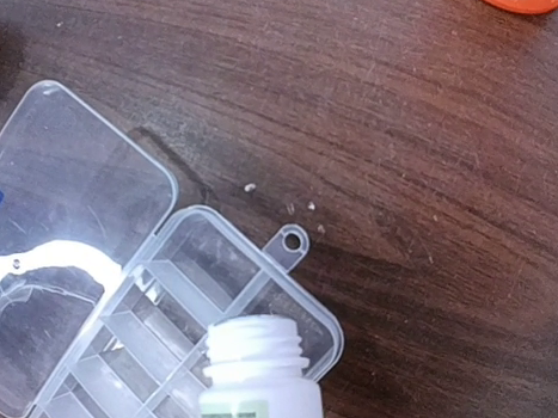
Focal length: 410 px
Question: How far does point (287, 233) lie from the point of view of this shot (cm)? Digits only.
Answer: 11.8

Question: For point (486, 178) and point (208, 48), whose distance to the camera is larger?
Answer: point (208, 48)

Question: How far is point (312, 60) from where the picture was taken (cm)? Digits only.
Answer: 13.5

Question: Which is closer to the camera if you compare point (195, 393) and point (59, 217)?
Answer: point (195, 393)

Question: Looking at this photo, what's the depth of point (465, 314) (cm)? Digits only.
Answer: 11.6

